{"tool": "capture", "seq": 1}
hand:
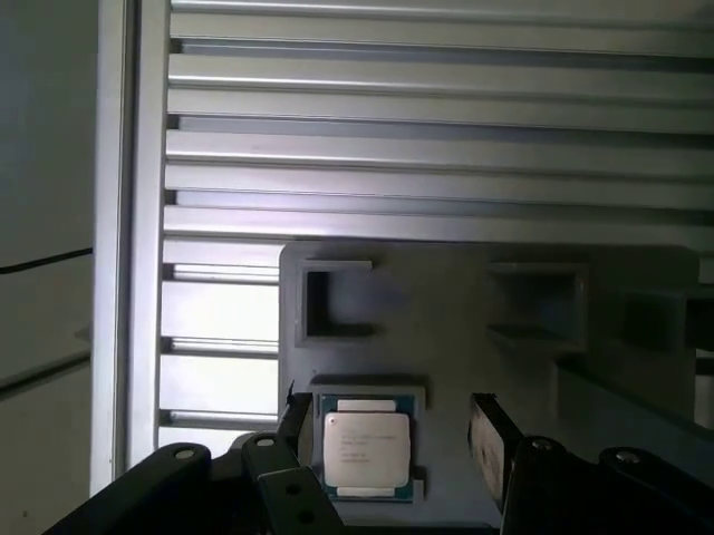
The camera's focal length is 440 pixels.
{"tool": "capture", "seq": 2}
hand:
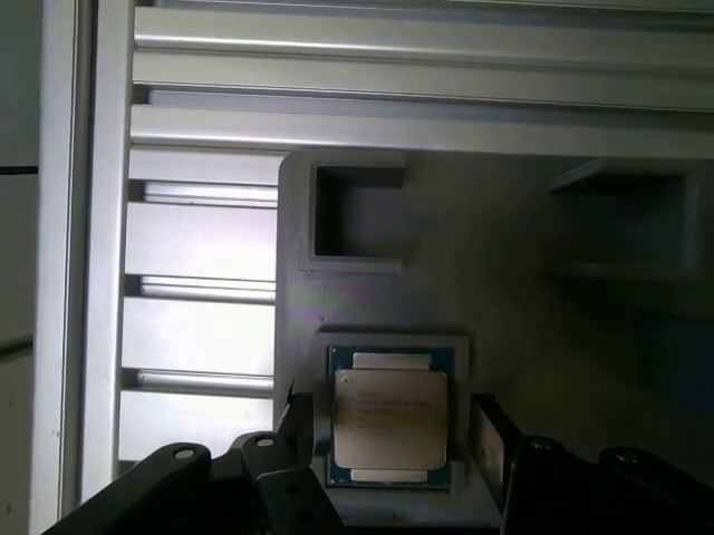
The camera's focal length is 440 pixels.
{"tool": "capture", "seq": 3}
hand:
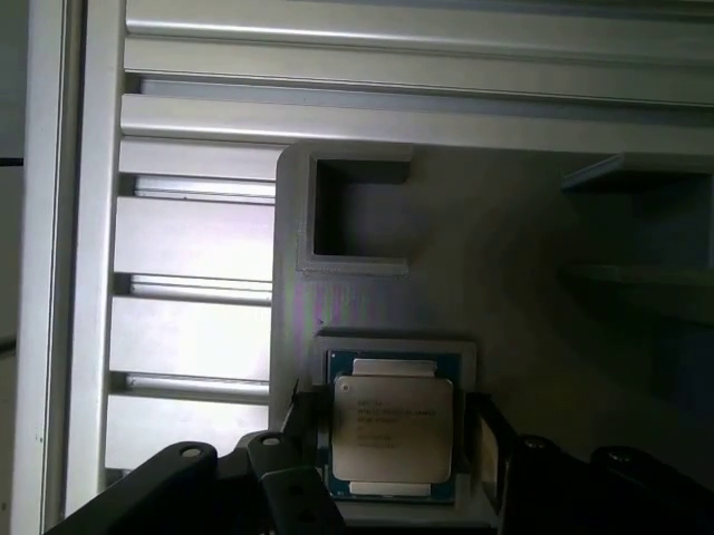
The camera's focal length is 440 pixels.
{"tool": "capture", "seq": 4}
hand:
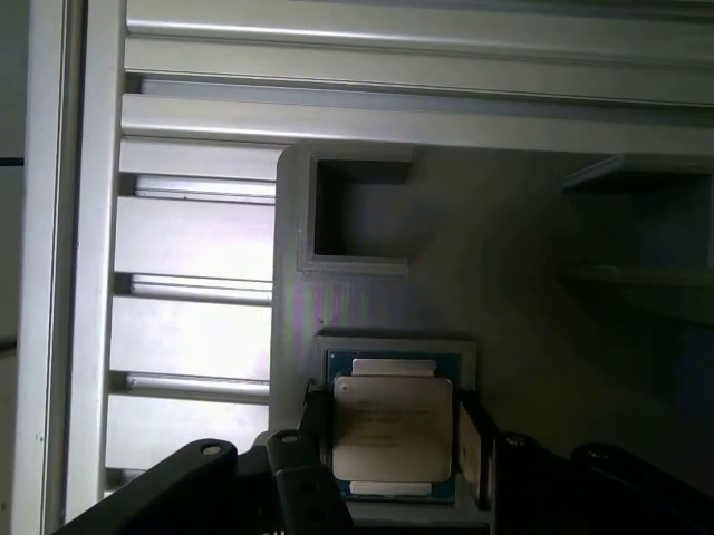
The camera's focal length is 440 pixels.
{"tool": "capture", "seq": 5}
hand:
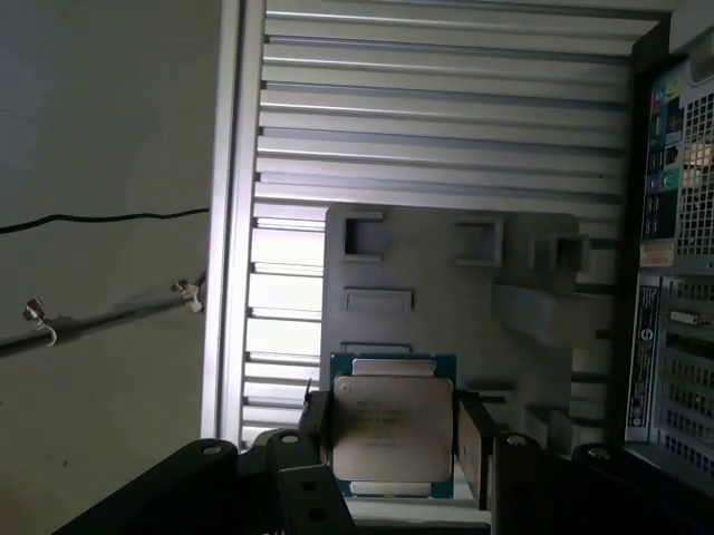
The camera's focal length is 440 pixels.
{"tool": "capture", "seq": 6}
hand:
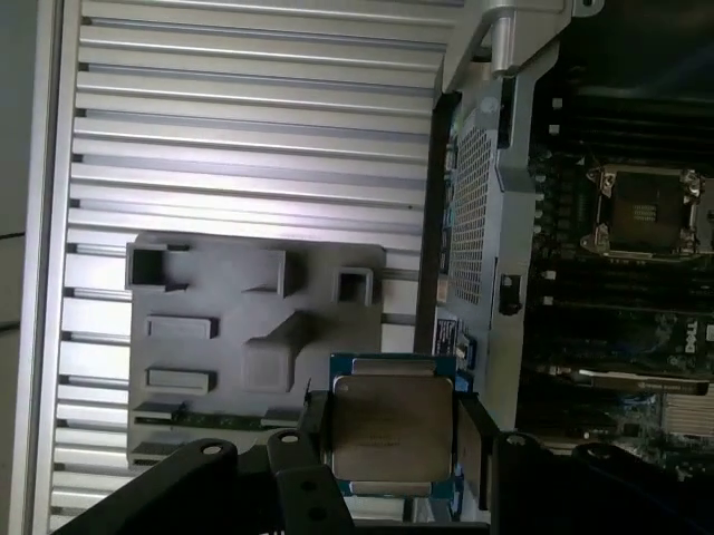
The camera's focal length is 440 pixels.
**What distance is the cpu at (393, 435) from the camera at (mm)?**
It's 156 millimeters away.

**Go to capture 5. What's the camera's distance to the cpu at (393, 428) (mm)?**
It's roughly 156 millimeters from the lens.

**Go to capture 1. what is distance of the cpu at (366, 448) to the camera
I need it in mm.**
215 millimeters, roughly.

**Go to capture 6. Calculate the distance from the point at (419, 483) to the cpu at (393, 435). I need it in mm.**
21 millimeters or so.

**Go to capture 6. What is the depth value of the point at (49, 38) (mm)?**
That's 383 millimeters.

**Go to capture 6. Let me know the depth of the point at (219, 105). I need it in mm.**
That's 383 millimeters.

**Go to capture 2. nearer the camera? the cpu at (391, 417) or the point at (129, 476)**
The point at (129, 476) is closer.

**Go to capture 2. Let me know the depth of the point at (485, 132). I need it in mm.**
179 millimeters.

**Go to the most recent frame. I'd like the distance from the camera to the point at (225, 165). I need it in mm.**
385 millimeters.

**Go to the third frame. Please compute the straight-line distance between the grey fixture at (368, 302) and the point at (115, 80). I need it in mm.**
About 132 millimeters, straight-line.

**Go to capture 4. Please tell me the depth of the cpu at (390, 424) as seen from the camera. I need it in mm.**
The camera is 155 millimeters from the cpu at (390, 424).

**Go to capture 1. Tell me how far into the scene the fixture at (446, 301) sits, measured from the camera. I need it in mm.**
Depth: 228 millimeters.

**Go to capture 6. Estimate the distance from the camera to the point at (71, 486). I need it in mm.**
The depth is 398 millimeters.

